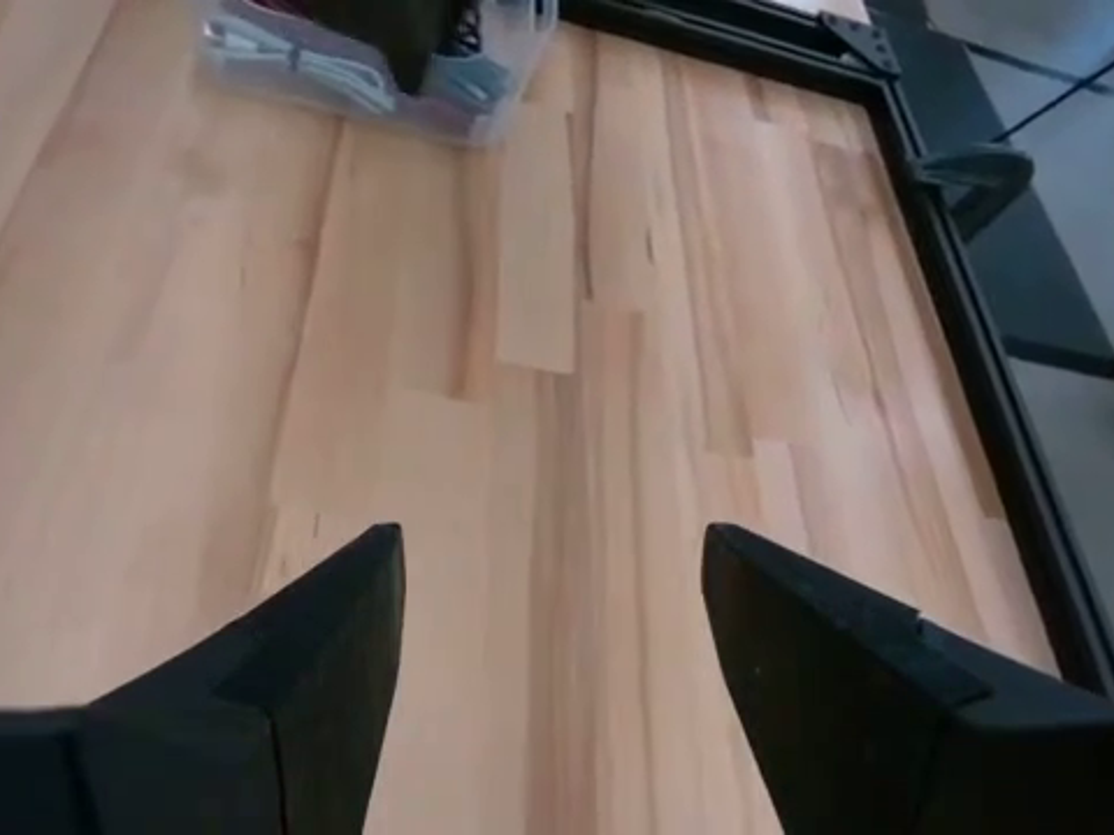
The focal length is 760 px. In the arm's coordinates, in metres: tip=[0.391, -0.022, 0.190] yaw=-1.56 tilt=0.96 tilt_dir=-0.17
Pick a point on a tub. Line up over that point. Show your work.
Tub: pixel (314, 70)
Spot straight below the gripper: (383, 768)
Offset right in the picture ≈ -0.075 m
Offset up in the picture ≈ 0.354 m
Picture right, in the arm's axes = (cos(yaw), sin(yaw)) = (cos(-1.56), sin(-1.56)) = (0.011, -1.000)
Picture up, in the arm's axes = (-sin(yaw), cos(yaw)) = (1.000, 0.011)
Move = offset right · picture right + offset up · picture up = -0.075 · (0.011, -1.000) + 0.354 · (1.000, 0.011) = (0.353, 0.079) m
Target = tip + move = (0.391, -0.022) + (0.353, 0.079) = (0.744, 0.057) m
Length of the move = √(0.353² + 0.079²) = 0.362 m
Lined up already (within 0.02 m)? 0.362 ≥ 0.02, so no
